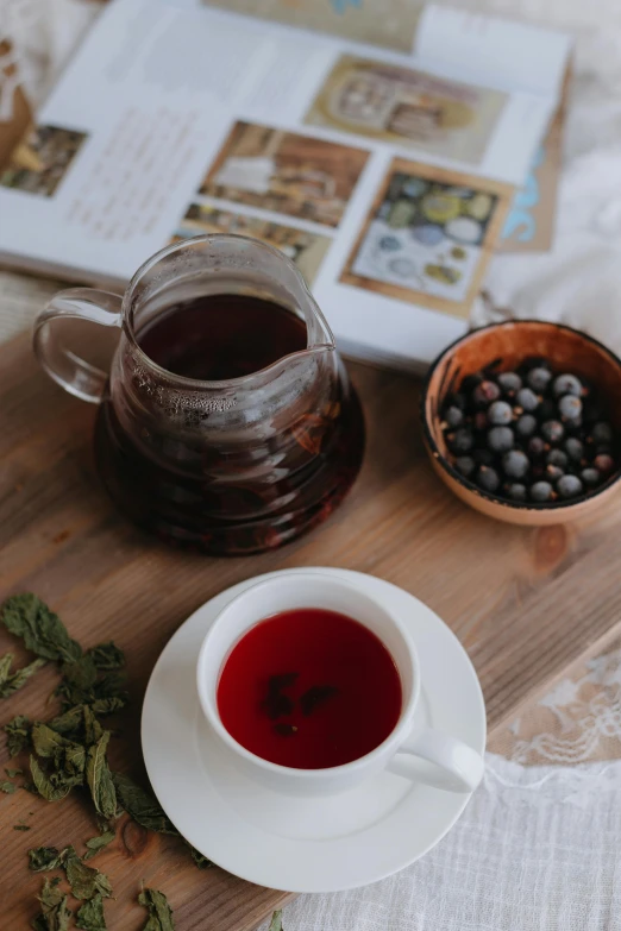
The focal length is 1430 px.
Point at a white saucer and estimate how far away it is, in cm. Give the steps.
Position in the image: (299, 823)
Edge pixels: (154, 787), (484, 744)
Size in the image = sqrt((484 - 154)^2 + (787 - 744)^2) = 333 px
Real size ≈ 14.0 cm
Depth = focal length * real size / size in the image = 1430 * 14.0 / 333 = 60.1 cm
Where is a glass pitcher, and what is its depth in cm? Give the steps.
Position in the image: (219, 423)
Edge pixels: (131, 281), (305, 530)
Size in the image = sqrt((305 - 131)^2 + (530 - 281)^2) = 304 px
Real size ≈ 13.7 cm
Depth = focal length * real size / size in the image = 1430 * 13.7 / 304 = 64.4 cm
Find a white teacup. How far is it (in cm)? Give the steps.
Position in the image: (400, 645)
Edge pixels: (224, 609), (471, 790)
Size in the image = sqrt((471 - 224)^2 + (790 - 609)^2) = 306 px
Real size ≈ 12.3 cm
Depth = focal length * real size / size in the image = 1430 * 12.3 / 306 = 57.5 cm
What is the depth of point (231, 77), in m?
0.856
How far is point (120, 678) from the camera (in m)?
0.640
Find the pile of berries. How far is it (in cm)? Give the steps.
Position in the image: (529, 434)
Edge pixels: (443, 413), (616, 455)
Size in the image = sqrt((616 - 443)^2 + (455 - 413)^2) = 178 px
Real size ≈ 8.5 cm
Depth = focal length * real size / size in the image = 1430 * 8.5 / 178 = 68.3 cm
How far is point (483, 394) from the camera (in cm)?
68.8
